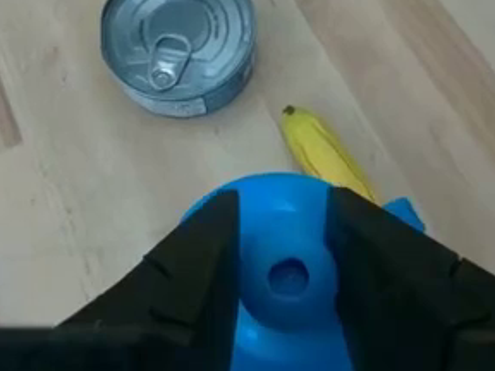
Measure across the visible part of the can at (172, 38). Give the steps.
Actual size ≈ 8.3 cm
Endpoints: (102, 38), (255, 38)
Size in the image = 255 - 102 = 153 px
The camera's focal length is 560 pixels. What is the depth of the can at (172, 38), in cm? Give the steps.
Depth = focal length × actual size / size in the image = 560 × 8.3 / 153 = 30.4 cm
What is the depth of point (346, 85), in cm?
31.4
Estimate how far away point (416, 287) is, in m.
0.068
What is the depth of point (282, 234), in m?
0.102
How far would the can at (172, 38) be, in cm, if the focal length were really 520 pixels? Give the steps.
Depth = focal length × actual size / size in the image = 520 × 8.3 / 153 = 28.2 cm
